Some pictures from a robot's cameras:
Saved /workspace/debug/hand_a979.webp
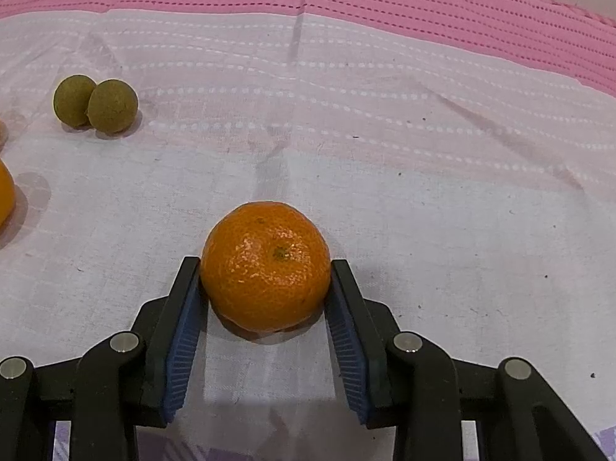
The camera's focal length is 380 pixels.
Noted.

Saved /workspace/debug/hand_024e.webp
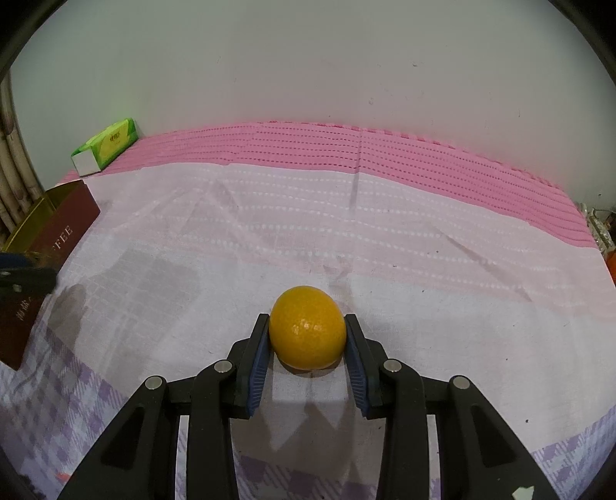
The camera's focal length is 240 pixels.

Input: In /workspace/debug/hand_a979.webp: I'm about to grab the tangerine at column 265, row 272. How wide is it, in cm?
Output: 3.8 centimetres.
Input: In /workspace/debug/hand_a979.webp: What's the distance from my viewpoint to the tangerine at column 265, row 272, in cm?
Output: 10.0 centimetres.
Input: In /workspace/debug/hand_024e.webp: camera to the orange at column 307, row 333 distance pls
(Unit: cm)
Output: 9.5 centimetres.
